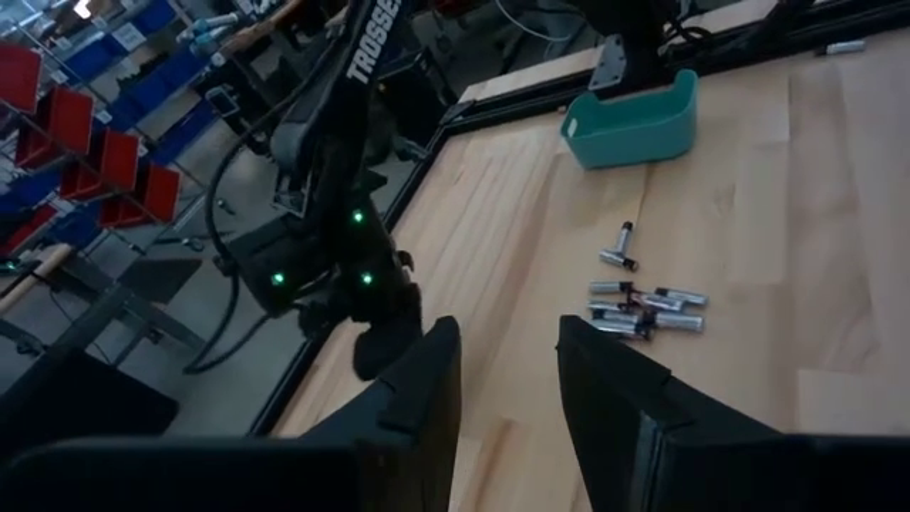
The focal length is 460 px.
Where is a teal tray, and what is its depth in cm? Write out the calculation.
Location: (620, 132)
Endpoints: (567, 140), (695, 109)
Size in the image = sqrt((695 - 567)**2 + (140 - 109)**2) = 132 px
Real size ~ 14.3 cm
Depth = focal length * real size / size in the image = 460 * 14.3 / 132 = 49.8 cm
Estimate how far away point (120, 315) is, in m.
2.457
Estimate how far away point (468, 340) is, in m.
0.506
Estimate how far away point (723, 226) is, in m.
0.442
